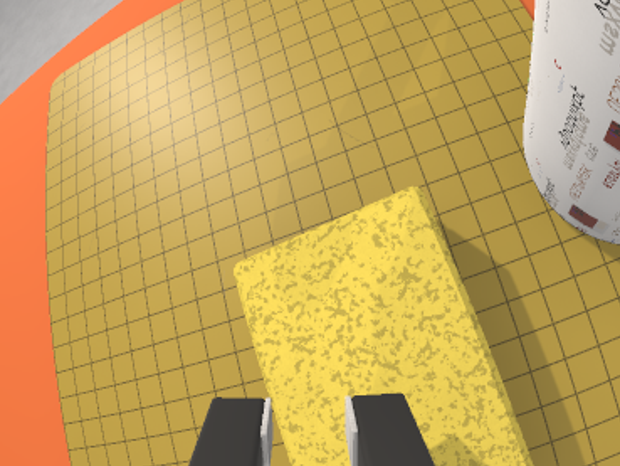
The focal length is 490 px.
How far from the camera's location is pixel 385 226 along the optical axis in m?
0.145

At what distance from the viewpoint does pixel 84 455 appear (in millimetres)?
189

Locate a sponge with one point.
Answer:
[372,337]

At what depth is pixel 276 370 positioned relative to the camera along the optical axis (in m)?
0.144

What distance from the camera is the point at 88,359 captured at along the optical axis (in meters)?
0.201

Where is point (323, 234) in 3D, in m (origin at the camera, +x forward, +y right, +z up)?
(0.151, 0.004, -0.001)

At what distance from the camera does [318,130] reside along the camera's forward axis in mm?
193

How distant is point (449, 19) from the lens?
0.616ft

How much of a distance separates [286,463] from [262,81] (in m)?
0.156

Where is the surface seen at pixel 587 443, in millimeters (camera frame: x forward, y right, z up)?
(130, 88, -67)

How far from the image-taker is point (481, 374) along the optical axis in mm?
124

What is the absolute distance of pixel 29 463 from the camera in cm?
20.2
